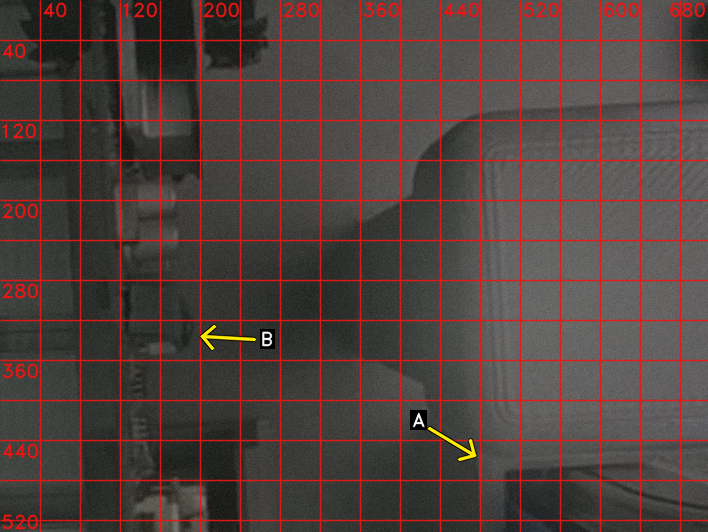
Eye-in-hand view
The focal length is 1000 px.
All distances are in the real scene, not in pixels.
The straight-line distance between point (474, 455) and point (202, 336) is 6.7 cm.
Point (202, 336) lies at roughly 21.8 cm from the camera.
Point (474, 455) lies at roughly 18.6 cm from the camera.
